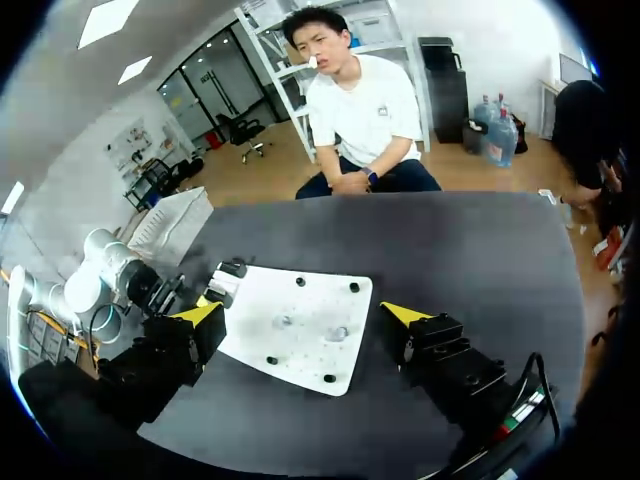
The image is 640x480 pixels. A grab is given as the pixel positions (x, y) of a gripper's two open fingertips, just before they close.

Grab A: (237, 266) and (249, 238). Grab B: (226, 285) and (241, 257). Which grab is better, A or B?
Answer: B

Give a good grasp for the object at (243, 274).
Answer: [[230, 281], [240, 262]]

